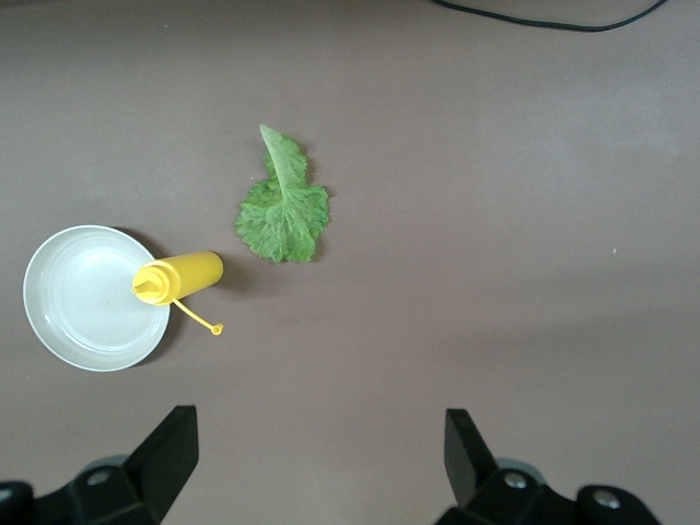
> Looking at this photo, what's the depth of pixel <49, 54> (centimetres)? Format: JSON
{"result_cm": 54.1}
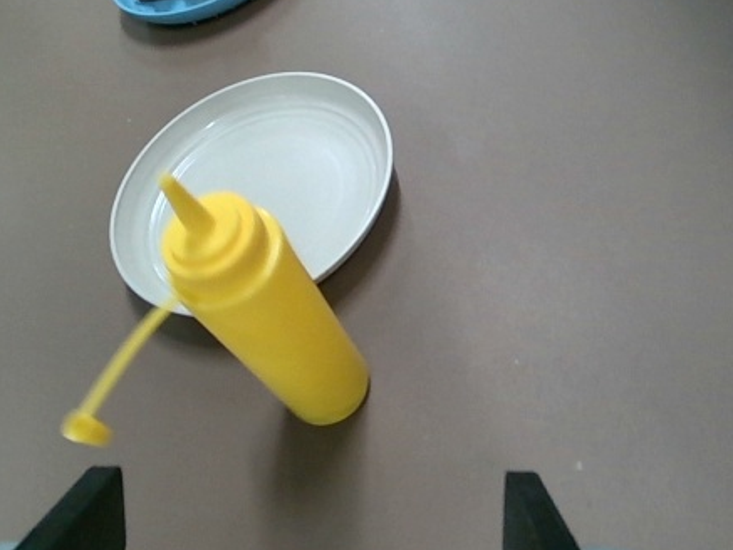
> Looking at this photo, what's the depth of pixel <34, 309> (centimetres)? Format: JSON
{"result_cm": 45.0}
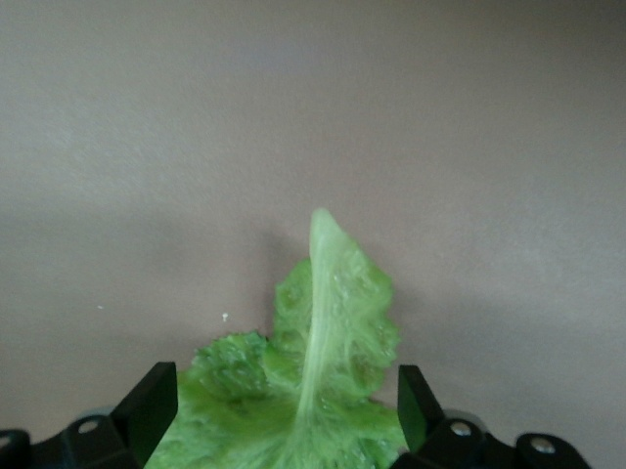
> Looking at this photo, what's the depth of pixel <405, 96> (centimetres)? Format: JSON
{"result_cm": 18.7}
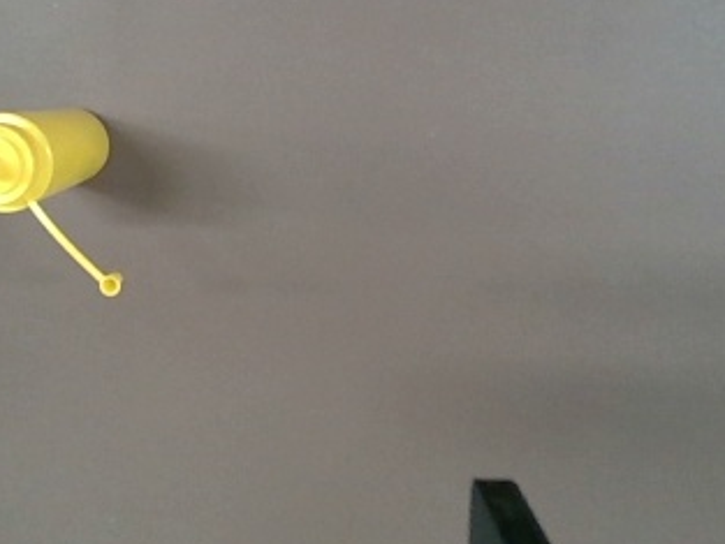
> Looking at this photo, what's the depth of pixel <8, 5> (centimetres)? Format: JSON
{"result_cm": 52.1}
